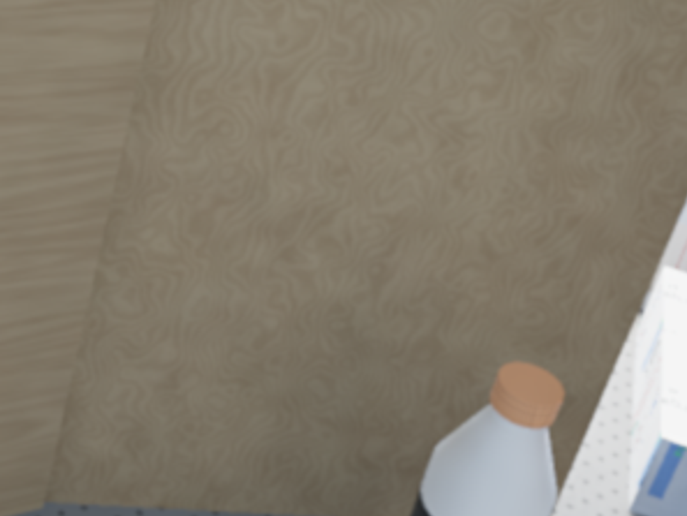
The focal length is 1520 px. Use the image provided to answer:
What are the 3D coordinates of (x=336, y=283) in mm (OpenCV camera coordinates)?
(-3, 12, 750)

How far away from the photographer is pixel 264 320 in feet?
2.472

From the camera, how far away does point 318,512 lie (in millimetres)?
835

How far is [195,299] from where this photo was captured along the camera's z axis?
2.419 ft

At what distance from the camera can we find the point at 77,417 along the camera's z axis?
0.763 meters

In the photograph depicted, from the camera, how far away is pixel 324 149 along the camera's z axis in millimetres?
704

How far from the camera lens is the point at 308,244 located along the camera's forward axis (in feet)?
2.405

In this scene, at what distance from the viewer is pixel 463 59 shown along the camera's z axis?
2.273 ft

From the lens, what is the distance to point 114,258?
714mm

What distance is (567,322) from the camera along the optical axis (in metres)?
0.796

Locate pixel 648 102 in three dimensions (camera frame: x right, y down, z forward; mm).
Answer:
(146, -74, 728)
